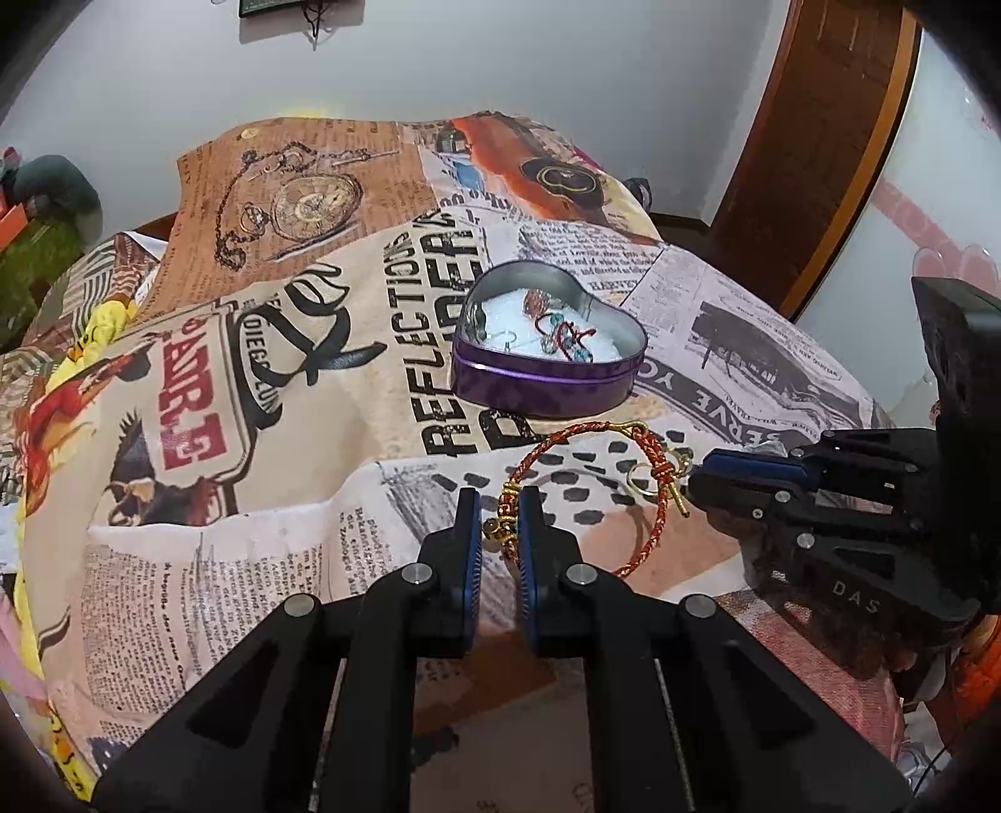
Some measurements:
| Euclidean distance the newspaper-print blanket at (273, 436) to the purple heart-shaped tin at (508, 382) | 4.6 inches. |
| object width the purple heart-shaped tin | 3.5 inches. |
